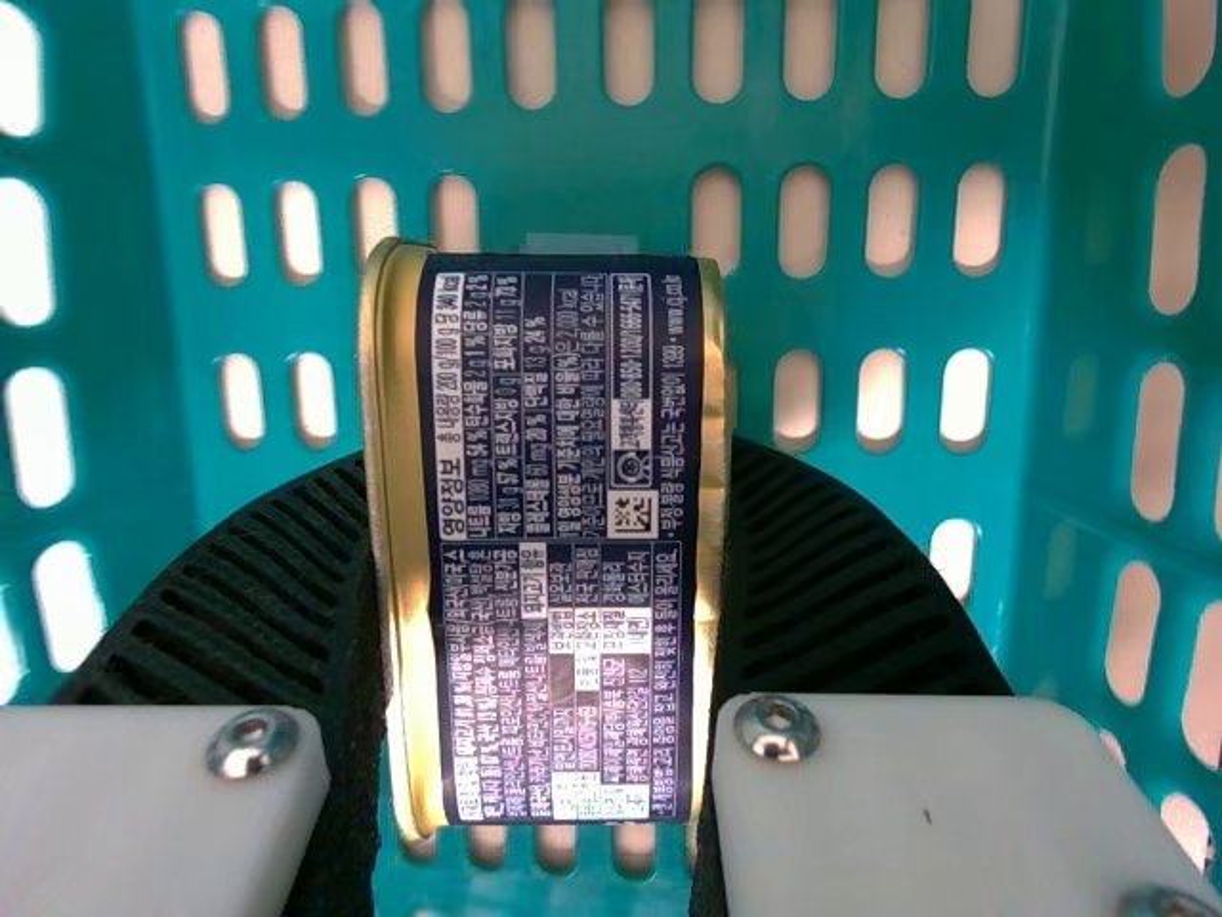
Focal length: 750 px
Grasp planning: width of the can (mm)? Roughly is fine. Tell me briefly.
Answer: I'd put it at 48 mm.
What's the span of the can along its longest direction (mm)? Roughly is fine. Tell me briefly.
Answer: 86 mm, roughly.
